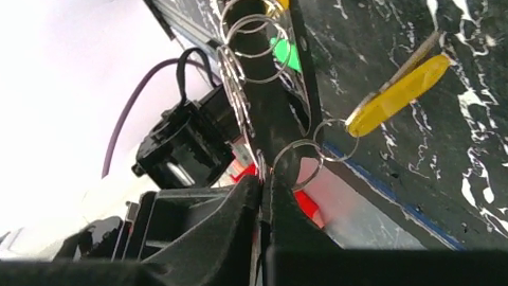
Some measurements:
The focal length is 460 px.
The yellow tag at (392, 100) gets reached by a sideways scan starting at the image centre if the scan goes which way, left or right? -> right
If you had to point to where the yellow tag at (392, 100) is, would you point left or right of centre? -> right
